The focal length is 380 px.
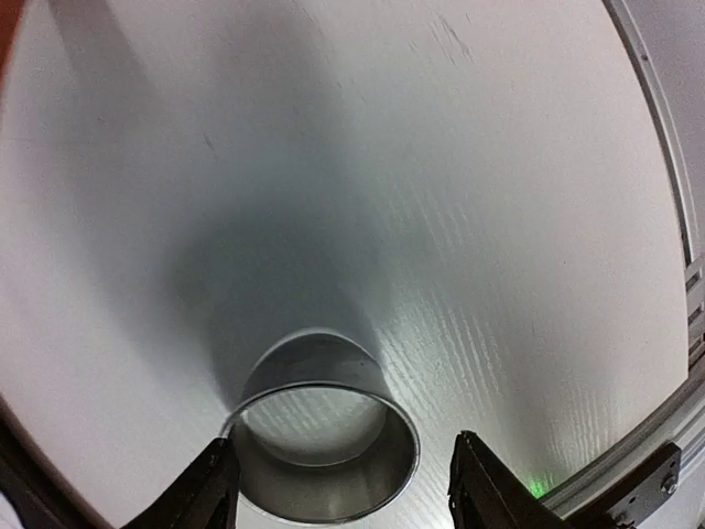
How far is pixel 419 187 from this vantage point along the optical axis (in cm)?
13.3

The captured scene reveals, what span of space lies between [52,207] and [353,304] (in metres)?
0.128

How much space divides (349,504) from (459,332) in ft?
0.270

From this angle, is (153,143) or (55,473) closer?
(153,143)

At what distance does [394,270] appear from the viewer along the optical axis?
0.139 meters

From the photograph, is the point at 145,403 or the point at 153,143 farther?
the point at 145,403

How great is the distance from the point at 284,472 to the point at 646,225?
0.679ft

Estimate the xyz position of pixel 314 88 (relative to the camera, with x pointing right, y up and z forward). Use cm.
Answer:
(-1.1, 6.1, 12.2)

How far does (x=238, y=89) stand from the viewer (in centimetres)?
12.0

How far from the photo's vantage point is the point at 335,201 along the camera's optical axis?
13.1 cm

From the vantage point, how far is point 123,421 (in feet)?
0.468

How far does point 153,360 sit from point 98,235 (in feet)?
0.180

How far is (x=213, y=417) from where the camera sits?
146 mm

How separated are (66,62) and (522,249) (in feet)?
0.660

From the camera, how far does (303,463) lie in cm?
15.4

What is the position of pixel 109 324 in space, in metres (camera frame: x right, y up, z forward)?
(-0.096, -0.024, 0.133)

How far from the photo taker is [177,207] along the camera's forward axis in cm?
12.6

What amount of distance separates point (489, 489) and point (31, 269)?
0.593 feet

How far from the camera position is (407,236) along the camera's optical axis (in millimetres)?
137

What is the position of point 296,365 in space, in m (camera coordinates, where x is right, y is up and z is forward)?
(-0.016, -0.033, 0.121)
